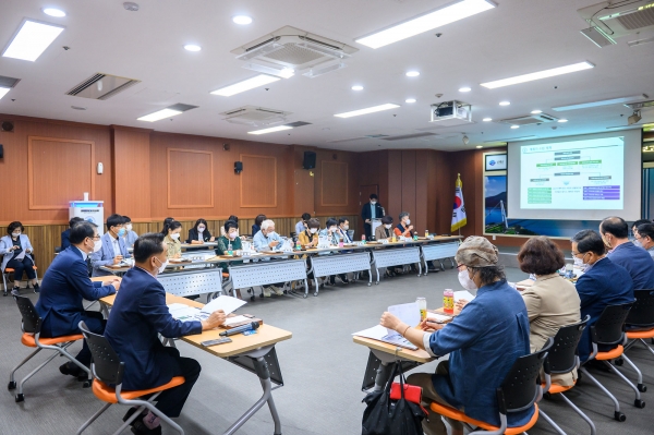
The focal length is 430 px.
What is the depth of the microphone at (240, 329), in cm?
262.5
